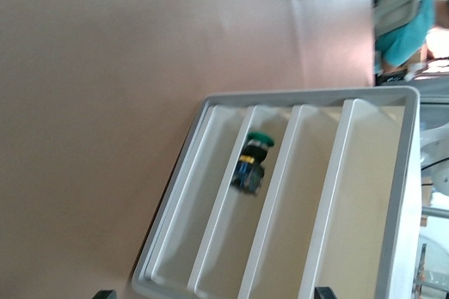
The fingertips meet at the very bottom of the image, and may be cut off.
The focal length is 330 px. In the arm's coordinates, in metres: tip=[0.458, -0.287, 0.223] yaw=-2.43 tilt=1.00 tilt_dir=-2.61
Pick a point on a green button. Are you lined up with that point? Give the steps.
Green button: at (254, 160)
Going straight down, the gripper lands at: (2, 212)
Gap right in the image ≈ 0.242 m
Gap up in the image ≈ 0.012 m
Image right, in the arm's axes = (cos(yaw), sin(yaw)) = (cos(-2.43), sin(-2.43)) = (-0.757, -0.653)
Image up, in the arm's axes = (-sin(yaw), cos(yaw)) = (0.653, -0.757)
Move = gap right × image right + gap up × image up = 0.242 × (-0.757, -0.653) + 0.012 × (0.653, -0.757) = (-0.175, -0.167) m
New position = tip + move = (0.458, -0.287) + (-0.175, -0.167) = (0.283, -0.454) m
Length of the move = √((-0.175)² + (-0.167)²) = 0.242 m
Lined up (within 0.02 m)? 0.242 ≥ 0.02, so no
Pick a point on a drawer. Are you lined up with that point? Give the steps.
Drawer: at (233, 210)
Going straight down, the gripper lands at: (2, 212)
Gap right in the image ≈ 0.215 m
Gap up in the image ≈ -0.049 m
Image right, in the arm's axes = (cos(yaw), sin(yaw)) = (cos(-2.43), sin(-2.43)) = (-0.757, -0.653)
Image up, in the arm's axes = (-sin(yaw), cos(yaw)) = (0.653, -0.757)
Move = gap right × image right + gap up × image up = 0.215 × (-0.757, -0.653) + (-0.049) × (0.653, -0.757) = (-0.195, -0.103) m
New position = tip + move = (0.458, -0.287) + (-0.195, -0.103) = (0.263, -0.390) m
Length of the move = √((-0.195)² + (-0.103)²) = 0.221 m
Lined up (within 0.02 m)? 0.221 ≥ 0.02, so no
